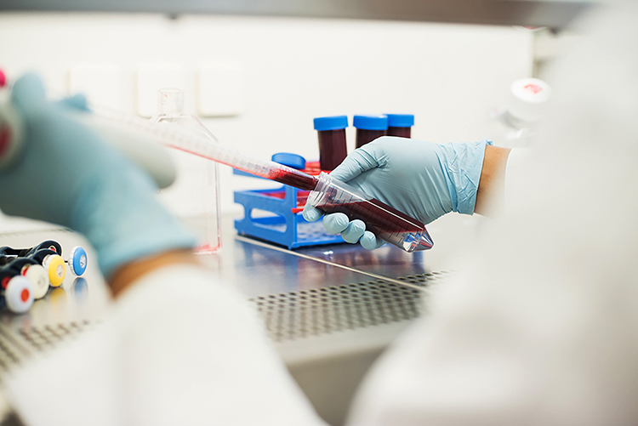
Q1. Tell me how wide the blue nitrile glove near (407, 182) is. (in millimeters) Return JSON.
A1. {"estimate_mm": 100}

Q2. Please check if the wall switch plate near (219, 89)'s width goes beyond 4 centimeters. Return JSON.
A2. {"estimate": true}

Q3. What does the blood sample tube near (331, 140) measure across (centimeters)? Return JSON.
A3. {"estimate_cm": 2.9}

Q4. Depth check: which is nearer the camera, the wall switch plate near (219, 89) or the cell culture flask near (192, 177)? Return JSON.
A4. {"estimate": "cell culture flask"}

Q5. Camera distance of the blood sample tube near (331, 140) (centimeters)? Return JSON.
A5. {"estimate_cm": 82.6}

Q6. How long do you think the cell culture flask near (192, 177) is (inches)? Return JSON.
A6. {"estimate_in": 7.4}

